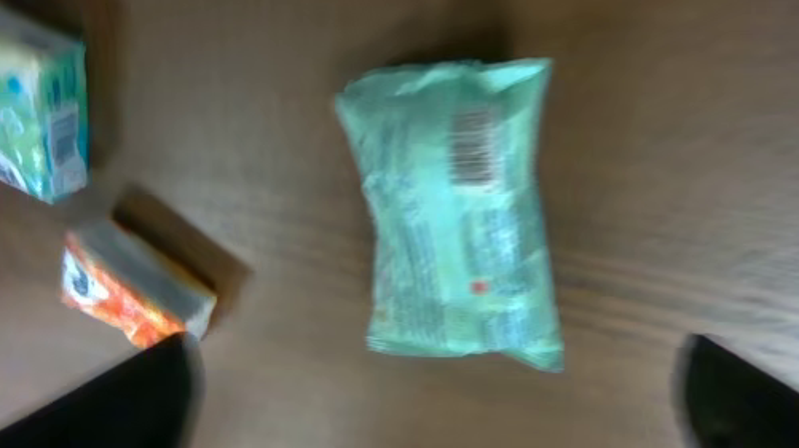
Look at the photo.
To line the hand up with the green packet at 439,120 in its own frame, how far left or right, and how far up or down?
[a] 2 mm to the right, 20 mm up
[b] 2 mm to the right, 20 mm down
a
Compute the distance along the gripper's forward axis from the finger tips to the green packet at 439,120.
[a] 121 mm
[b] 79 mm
b
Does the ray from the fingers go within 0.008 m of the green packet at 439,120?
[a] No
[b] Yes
a
